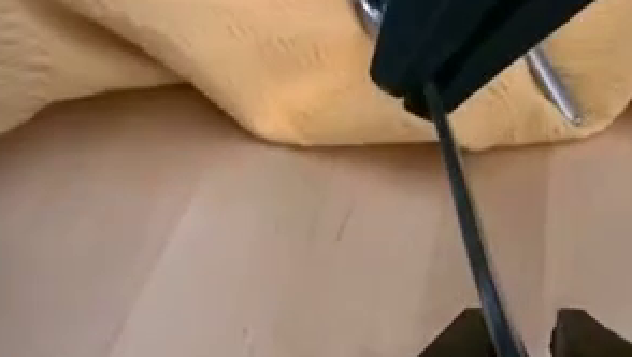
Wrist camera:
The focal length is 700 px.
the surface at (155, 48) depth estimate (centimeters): 27.5
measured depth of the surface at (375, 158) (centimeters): 29.9
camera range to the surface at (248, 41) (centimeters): 29.6
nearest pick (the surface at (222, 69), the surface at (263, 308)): surface at (263, 308)
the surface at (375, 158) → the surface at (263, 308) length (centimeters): 8.9
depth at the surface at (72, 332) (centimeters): 22.9
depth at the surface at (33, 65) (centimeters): 26.3
